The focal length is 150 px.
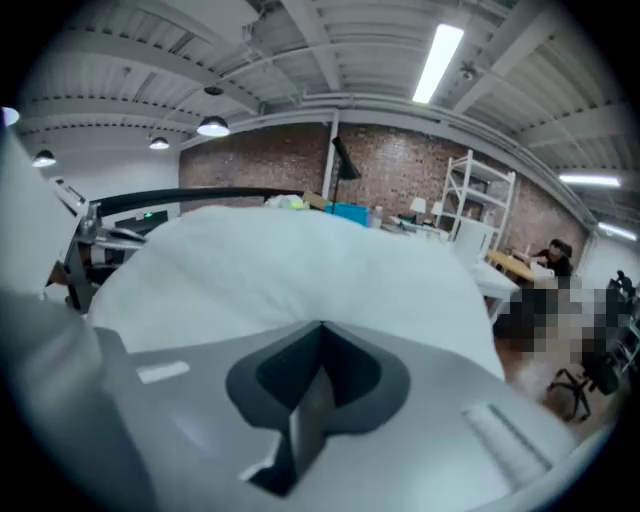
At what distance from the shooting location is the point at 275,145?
2.82 meters

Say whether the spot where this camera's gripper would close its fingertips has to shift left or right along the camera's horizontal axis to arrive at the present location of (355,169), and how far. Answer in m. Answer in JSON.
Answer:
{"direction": "right", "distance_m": 0.192}

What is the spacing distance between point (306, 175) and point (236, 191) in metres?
2.10

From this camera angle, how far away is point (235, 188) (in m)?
1.02

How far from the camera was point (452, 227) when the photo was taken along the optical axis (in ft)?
7.33

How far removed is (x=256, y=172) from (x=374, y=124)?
2.68m

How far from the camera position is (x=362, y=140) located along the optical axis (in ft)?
7.66

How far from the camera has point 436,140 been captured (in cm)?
192.8

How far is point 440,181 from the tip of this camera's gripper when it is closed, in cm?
316.7

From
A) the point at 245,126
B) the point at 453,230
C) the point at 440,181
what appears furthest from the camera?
the point at 245,126

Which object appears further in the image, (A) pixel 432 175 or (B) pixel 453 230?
(A) pixel 432 175

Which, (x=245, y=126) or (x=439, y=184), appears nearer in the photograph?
(x=439, y=184)

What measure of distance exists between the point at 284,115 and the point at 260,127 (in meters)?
0.76

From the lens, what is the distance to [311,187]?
2878 mm

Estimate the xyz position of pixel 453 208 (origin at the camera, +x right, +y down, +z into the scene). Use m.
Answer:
(2.365, -0.719, 2.153)

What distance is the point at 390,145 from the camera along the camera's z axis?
221.9cm

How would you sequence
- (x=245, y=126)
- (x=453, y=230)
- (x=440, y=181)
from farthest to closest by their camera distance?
(x=245, y=126) → (x=440, y=181) → (x=453, y=230)

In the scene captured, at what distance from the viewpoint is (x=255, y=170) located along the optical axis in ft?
10.26

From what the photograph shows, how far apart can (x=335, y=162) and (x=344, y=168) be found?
2213 mm

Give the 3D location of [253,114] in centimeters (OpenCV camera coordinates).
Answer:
(-153.1, -301.9, 255.4)

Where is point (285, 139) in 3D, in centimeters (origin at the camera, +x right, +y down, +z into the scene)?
(-75.8, -229.4, 272.9)

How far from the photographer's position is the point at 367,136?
2.29 m

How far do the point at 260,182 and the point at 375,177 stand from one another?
8.136 ft

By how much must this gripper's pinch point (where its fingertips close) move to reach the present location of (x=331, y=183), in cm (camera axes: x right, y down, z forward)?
(19.5, -128.6, 261.8)

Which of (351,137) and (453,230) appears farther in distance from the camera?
(351,137)

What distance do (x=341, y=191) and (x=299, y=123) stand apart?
1705 millimetres
